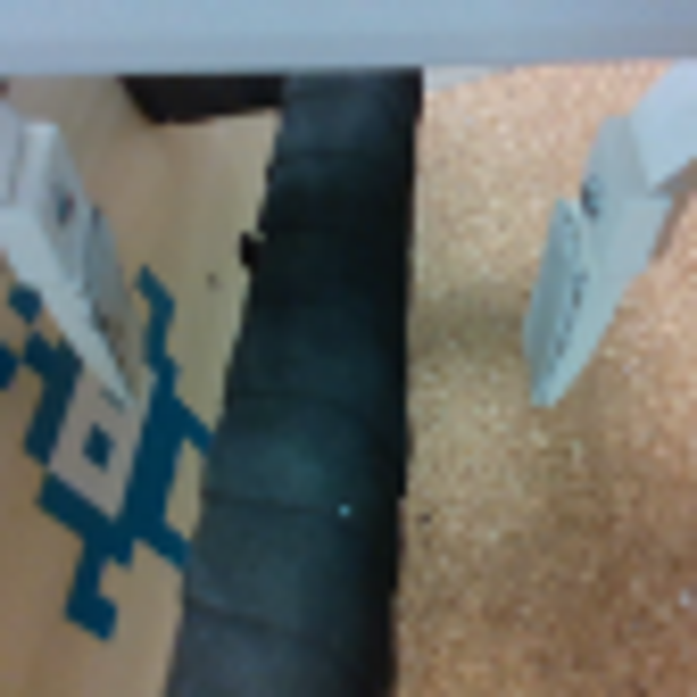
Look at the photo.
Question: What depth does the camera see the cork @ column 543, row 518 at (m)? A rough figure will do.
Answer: Somewhere near 0.26 m.

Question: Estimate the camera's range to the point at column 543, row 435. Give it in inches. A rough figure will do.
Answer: Around 11 in.

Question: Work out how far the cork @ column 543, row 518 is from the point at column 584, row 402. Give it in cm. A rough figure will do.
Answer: It comes to 4 cm.

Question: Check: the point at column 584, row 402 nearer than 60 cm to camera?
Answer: Yes.

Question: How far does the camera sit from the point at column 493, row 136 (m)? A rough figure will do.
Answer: Maybe 0.34 m.

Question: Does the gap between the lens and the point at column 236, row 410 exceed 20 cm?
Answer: No.

